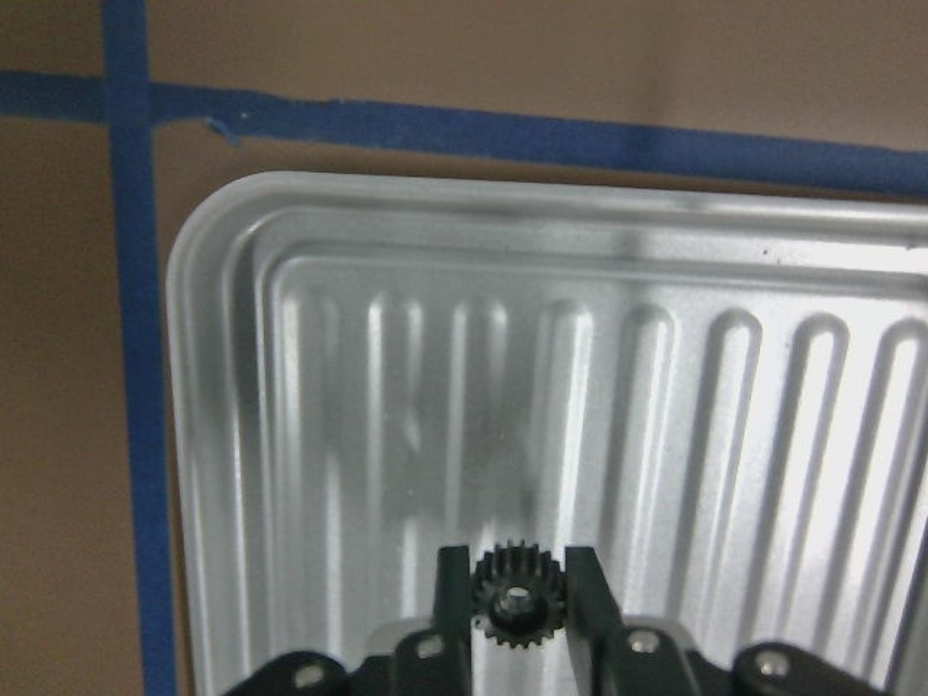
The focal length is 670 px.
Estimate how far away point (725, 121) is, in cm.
14.9
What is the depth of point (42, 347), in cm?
16.9
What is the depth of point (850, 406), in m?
0.163
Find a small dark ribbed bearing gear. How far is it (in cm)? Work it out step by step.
Position in the image: (516, 579)
Edge pixels: (519, 544), (519, 645)
Size in the image = 645 - 544 = 101 px
Physical size ≈ 2.1 cm
Distance from the camera = focal length * physical size / size in the image = 670 * 2.1 / 101 = 13.9 cm
